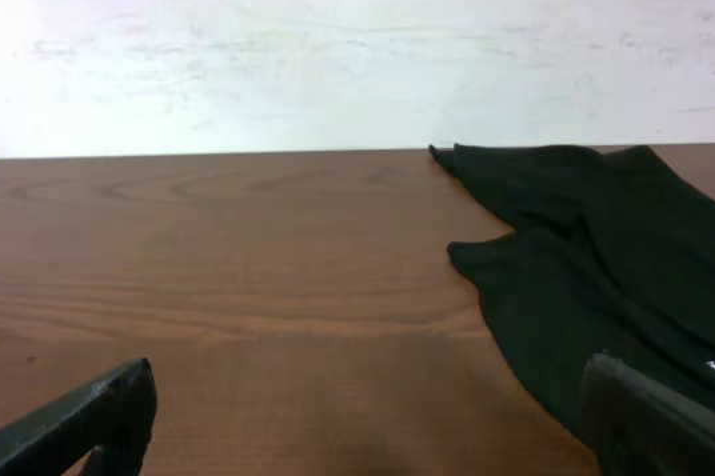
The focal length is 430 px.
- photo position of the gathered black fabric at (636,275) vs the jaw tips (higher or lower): higher
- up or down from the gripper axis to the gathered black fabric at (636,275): down
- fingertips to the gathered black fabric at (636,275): 34.3 cm
